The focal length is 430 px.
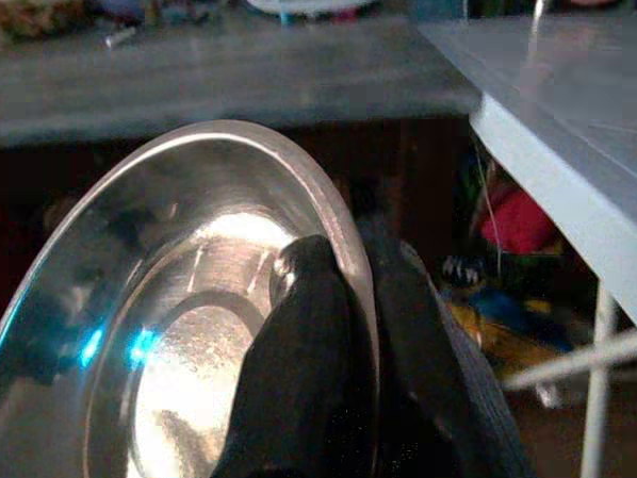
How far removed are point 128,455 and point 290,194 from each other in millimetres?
114

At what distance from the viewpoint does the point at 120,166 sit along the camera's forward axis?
6.33 inches

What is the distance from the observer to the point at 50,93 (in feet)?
1.519

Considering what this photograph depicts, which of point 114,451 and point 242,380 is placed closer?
point 242,380

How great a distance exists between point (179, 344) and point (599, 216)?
0.201 meters

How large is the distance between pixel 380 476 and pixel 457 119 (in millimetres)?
360

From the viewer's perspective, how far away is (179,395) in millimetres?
142

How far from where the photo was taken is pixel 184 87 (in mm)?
434

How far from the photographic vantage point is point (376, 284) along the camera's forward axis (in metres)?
0.077

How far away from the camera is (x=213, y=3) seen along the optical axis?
77.7 centimetres

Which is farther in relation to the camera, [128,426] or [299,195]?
[128,426]

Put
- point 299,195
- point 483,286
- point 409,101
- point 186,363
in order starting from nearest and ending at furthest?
point 299,195 → point 186,363 → point 409,101 → point 483,286

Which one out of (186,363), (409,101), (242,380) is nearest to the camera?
(242,380)

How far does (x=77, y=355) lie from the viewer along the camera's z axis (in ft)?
0.530

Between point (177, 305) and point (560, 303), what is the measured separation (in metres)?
0.832

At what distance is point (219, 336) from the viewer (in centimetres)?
13.9

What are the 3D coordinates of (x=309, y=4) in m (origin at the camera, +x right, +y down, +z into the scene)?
(-0.014, -0.350, 0.637)

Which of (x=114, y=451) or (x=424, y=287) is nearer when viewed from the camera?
(x=424, y=287)

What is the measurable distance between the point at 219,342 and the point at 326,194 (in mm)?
71

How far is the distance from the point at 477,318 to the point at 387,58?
0.540 meters

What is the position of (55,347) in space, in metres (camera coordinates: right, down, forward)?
(-0.100, 0.041, 0.163)

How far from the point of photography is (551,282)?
0.860 metres

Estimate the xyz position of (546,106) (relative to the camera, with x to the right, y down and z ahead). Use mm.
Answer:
(165, -96, 310)
